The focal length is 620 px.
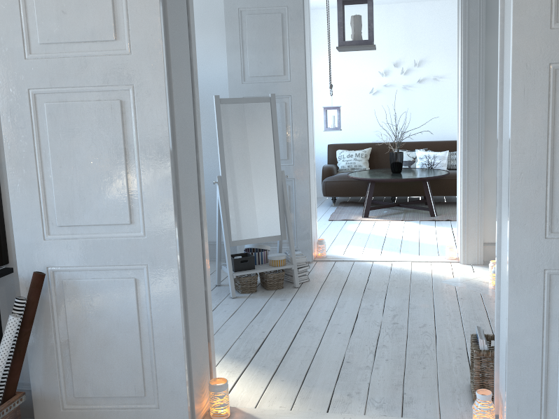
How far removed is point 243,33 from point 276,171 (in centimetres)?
131

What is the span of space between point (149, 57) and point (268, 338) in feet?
6.53

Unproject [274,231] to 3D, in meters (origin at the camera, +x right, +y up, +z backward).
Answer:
(-0.04, -0.17, -4.84)

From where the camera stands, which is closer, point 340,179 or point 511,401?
point 511,401

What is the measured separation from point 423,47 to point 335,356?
21.4ft

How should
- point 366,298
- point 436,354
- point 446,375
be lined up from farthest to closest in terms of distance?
point 366,298, point 436,354, point 446,375

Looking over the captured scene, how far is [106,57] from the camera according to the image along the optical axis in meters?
2.40

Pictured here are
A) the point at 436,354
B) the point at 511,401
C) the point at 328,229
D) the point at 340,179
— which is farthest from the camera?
the point at 340,179

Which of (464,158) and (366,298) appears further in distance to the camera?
(464,158)

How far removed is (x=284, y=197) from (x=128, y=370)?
2.45m

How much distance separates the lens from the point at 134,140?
8.05 ft

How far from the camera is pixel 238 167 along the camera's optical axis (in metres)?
4.72

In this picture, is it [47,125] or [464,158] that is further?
[464,158]

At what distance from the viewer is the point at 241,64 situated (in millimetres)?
5305

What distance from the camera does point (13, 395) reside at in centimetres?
250

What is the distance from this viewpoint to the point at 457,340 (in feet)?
11.8

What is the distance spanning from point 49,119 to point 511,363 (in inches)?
78.6

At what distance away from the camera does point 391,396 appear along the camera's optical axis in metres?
2.94

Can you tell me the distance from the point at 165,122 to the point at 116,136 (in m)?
0.20

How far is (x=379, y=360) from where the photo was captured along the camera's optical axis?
3357 millimetres

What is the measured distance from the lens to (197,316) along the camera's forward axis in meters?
2.74

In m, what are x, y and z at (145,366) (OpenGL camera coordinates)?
(-0.56, -0.66, -2.61)

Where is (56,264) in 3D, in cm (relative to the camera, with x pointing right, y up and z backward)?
(-91, -23, -255)
